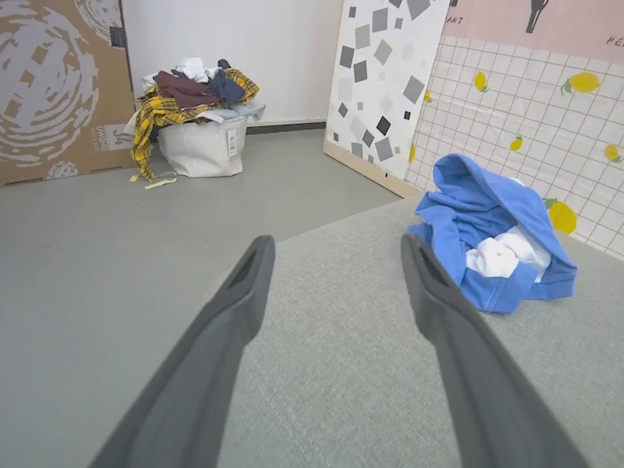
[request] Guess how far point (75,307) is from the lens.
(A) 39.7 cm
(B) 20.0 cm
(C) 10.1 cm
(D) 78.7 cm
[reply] (D) 78.7 cm
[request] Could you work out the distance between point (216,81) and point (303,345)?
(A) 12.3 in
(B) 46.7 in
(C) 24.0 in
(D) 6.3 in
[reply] (B) 46.7 in
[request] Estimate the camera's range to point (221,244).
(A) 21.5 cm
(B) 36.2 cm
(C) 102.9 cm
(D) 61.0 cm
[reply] (C) 102.9 cm
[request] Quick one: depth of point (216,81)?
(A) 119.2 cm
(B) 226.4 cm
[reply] (A) 119.2 cm
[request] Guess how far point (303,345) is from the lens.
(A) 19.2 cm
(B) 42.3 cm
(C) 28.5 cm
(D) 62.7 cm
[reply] (C) 28.5 cm
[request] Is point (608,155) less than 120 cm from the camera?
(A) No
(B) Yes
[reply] (B) Yes
